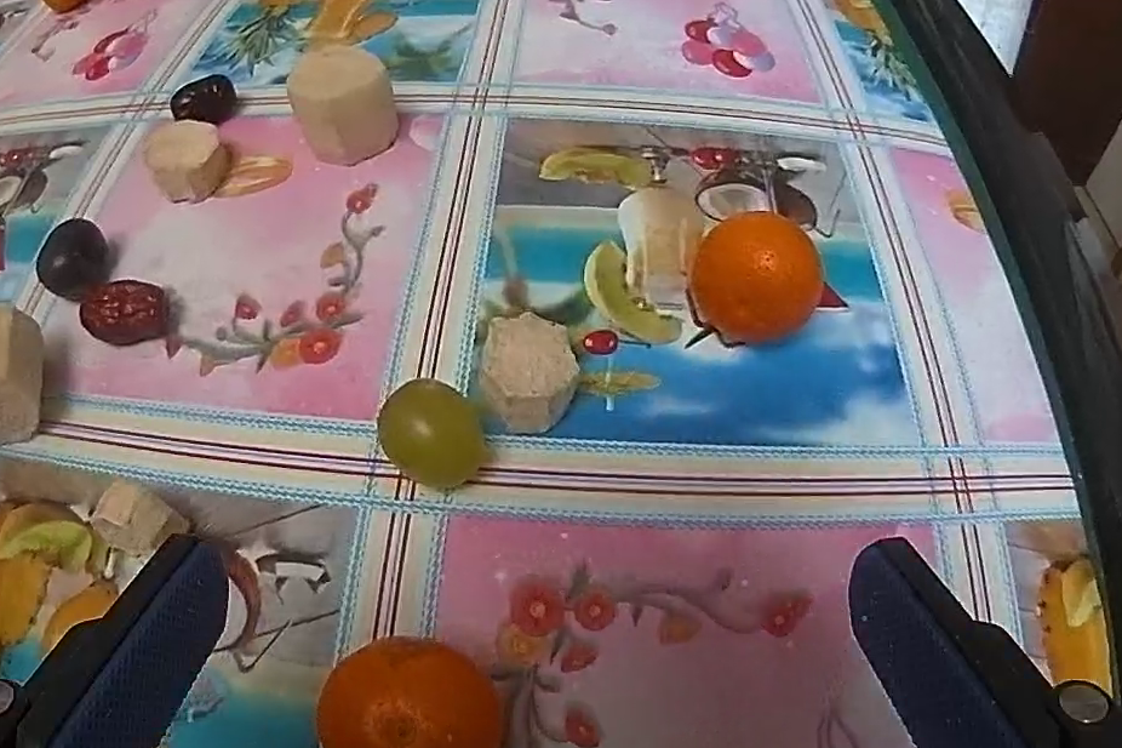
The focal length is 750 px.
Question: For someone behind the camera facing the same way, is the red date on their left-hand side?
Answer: Yes.

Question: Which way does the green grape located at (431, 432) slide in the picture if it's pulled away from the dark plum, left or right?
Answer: Right.

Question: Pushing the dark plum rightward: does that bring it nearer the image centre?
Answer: Yes.

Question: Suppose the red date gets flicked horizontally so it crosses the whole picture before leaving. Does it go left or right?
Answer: Right.

